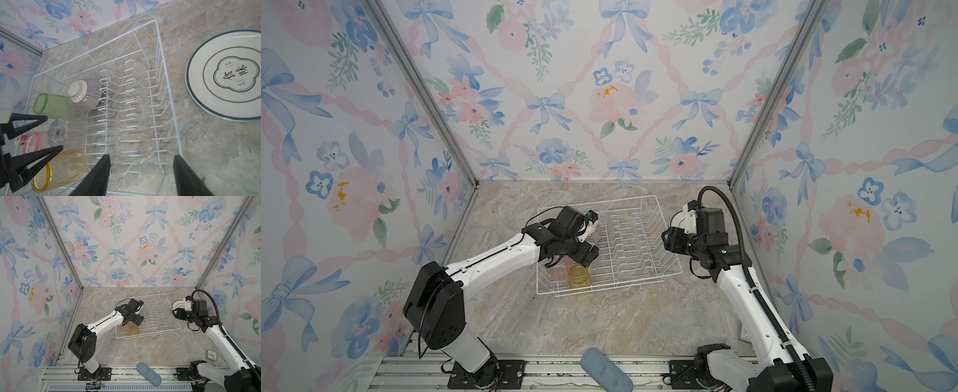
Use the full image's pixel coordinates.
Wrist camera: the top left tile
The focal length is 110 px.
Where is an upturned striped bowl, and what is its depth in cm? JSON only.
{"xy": [87, 95], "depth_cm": 33.0}
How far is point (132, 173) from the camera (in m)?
0.28
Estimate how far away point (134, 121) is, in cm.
31.9
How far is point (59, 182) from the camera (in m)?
0.26
